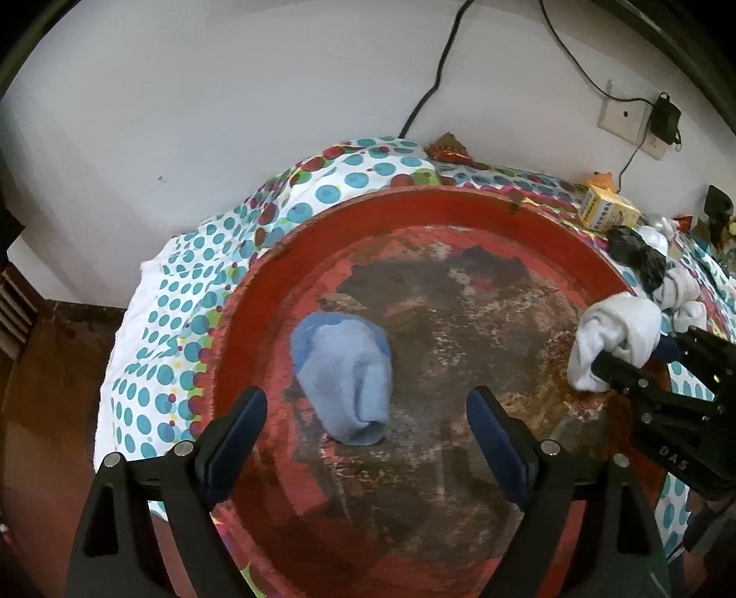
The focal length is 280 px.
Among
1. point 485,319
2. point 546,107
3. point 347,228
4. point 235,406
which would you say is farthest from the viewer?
point 546,107

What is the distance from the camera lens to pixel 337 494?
13.2 cm

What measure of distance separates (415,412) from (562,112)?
0.427m

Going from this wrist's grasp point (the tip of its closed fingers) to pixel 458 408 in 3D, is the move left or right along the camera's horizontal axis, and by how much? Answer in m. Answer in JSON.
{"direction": "right", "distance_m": 0.056}

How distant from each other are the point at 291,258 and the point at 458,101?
0.304 m

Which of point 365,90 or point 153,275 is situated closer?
point 365,90

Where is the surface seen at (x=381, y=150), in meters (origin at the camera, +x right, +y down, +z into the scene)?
(0.018, -0.192, 0.298)

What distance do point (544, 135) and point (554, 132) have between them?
0.059 feet

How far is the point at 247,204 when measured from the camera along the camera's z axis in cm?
42.2

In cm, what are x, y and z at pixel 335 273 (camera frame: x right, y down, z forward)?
(-2.5, -3.0, 22.2)

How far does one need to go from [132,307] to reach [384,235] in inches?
18.65

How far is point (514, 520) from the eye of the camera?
0.115 metres

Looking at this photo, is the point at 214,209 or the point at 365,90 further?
the point at 214,209

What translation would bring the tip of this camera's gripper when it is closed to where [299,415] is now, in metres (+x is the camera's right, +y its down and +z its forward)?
(-0.040, 0.027, 0.029)

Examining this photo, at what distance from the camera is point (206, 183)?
0.411 meters

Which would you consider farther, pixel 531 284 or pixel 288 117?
pixel 288 117

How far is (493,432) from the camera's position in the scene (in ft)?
0.273

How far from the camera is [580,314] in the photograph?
19.4cm

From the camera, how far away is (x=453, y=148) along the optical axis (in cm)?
32.5

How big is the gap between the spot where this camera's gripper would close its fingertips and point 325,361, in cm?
2.3

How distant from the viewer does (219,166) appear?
38.4 centimetres

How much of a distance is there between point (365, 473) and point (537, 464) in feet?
0.339

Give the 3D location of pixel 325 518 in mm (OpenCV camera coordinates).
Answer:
(-22, 113, 124)

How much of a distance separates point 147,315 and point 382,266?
1.393 feet

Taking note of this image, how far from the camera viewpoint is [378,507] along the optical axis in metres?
0.128

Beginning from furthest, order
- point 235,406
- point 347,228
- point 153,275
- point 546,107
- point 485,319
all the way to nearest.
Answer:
point 153,275 → point 546,107 → point 347,228 → point 485,319 → point 235,406

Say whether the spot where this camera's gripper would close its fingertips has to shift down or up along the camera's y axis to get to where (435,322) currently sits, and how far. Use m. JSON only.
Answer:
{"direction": "up", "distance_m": 0.027}
